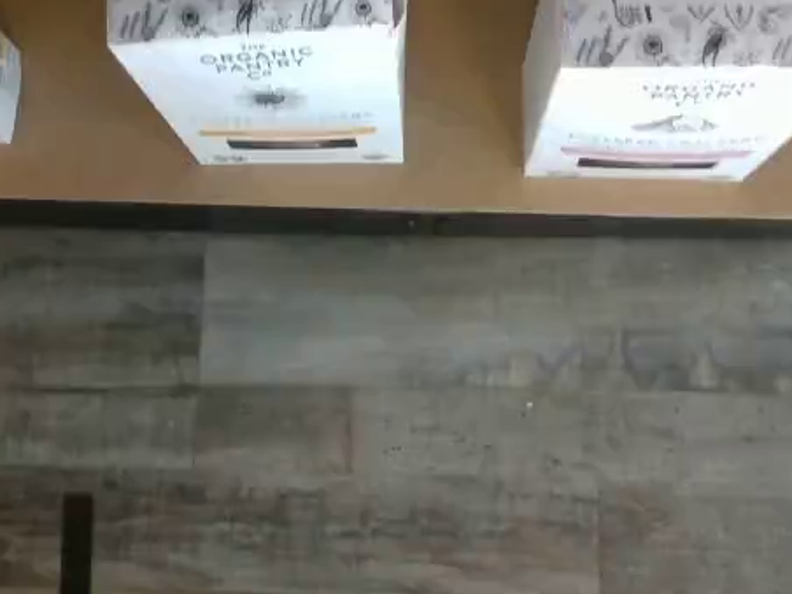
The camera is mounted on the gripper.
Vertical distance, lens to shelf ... 23 inches
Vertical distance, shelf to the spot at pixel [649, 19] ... 7 inches
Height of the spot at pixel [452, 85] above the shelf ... 0 inches
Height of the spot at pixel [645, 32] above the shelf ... 7 inches
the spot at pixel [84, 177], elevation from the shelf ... 0 inches
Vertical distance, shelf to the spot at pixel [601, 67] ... 7 inches
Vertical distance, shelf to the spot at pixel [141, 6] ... 7 inches
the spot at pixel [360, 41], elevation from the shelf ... 7 inches
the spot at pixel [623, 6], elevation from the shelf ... 7 inches
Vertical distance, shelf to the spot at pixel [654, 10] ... 7 inches
